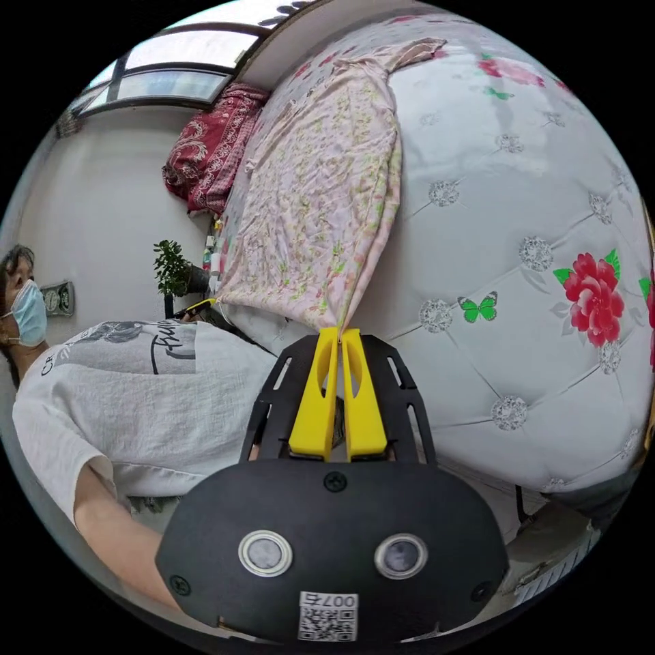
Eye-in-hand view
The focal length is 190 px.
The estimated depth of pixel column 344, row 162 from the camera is 23.2cm.
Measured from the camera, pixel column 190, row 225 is 123.4cm away.
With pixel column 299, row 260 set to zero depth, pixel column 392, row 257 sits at -12.8cm.
